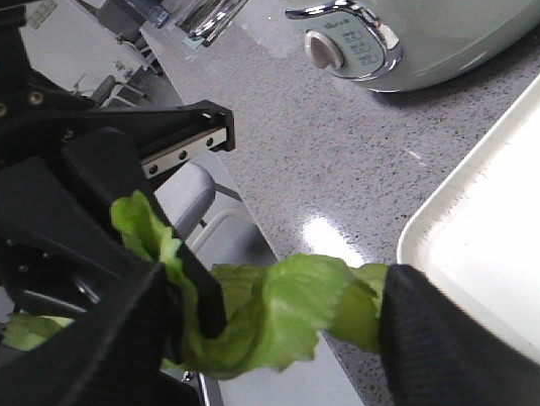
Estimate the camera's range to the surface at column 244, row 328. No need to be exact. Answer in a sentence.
It's roughly 13 centimetres from the lens.
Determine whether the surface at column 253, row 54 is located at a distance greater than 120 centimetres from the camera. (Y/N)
N.
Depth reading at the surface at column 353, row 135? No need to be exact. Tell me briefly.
Estimated at 46 centimetres.
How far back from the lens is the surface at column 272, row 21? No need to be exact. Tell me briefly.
About 84 centimetres.
